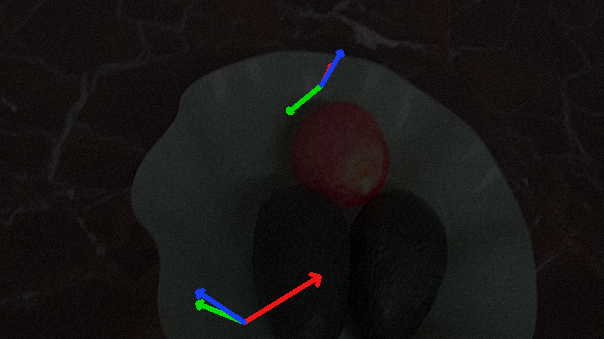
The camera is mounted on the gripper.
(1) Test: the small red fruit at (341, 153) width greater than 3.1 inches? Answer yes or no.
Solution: No
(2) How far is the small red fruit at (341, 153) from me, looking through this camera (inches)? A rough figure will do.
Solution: 13 inches
